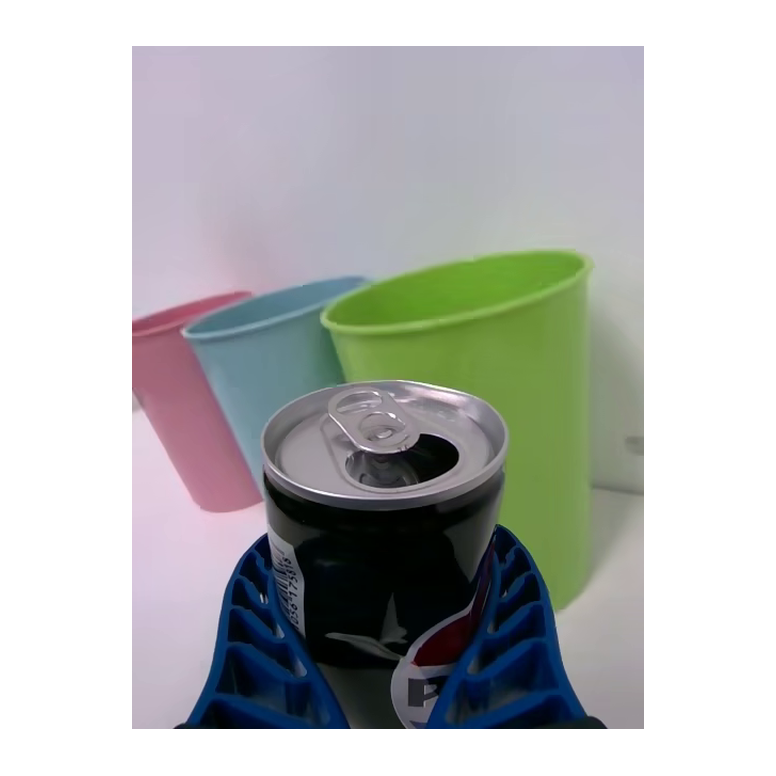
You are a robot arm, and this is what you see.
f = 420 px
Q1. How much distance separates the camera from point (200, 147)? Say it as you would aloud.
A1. forty-six centimetres

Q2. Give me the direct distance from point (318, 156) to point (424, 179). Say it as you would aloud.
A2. eleven centimetres

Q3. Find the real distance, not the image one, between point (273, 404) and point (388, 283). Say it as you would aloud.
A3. thirteen centimetres

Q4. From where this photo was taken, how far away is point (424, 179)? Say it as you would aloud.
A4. thirty-four centimetres

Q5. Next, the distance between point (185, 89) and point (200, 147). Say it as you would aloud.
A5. five centimetres

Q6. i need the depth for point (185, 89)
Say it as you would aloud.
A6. forty-three centimetres

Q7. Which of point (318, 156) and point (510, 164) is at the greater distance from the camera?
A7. point (318, 156)

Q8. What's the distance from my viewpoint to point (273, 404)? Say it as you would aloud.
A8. thirty-two centimetres

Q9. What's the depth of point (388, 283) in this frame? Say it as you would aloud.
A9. thirty-four centimetres

